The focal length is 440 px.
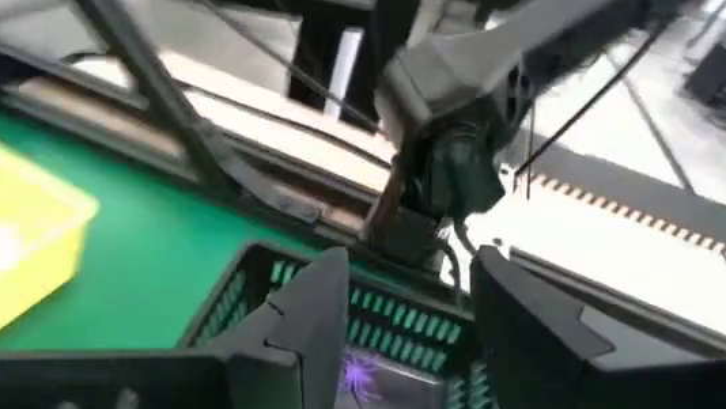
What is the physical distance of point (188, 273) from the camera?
282 mm

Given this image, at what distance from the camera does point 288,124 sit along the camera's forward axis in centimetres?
42.6

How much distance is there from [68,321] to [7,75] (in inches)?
9.51

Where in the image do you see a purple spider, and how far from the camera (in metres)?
(365, 374), 0.259 metres

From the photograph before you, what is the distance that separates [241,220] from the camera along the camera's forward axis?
1.072 feet

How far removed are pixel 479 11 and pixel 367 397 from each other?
594 mm

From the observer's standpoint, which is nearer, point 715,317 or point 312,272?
point 312,272

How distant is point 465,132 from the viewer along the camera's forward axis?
0.826 feet

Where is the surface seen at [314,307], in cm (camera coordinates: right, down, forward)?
(-0.9, 1.8, 7.9)

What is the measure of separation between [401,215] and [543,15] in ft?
0.49

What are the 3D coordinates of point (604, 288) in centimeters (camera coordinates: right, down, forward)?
(19.0, 6.6, 34.5)

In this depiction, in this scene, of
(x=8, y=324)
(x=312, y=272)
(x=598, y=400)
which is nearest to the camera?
(x=598, y=400)

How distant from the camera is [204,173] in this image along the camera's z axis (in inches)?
12.54

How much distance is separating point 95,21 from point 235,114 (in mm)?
154

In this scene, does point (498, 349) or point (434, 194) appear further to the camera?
point (434, 194)

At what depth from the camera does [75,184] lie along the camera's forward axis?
0.31 metres

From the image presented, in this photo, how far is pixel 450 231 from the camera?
321 mm

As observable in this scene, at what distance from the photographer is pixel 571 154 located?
2.40m
